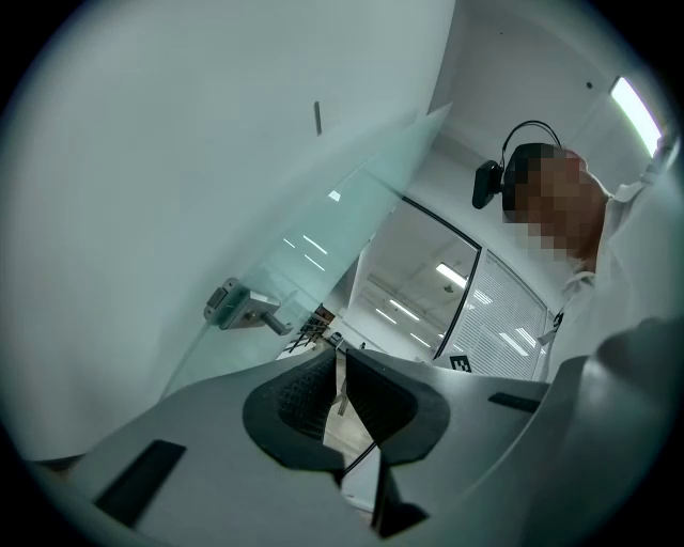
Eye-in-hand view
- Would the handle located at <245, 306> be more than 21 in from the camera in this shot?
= no
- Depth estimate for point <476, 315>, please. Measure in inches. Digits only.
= 40.1
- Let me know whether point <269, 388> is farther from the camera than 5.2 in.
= no
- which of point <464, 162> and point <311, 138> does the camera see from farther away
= point <464, 162>
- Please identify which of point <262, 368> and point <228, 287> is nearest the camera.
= point <262, 368>
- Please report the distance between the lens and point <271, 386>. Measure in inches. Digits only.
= 2.5
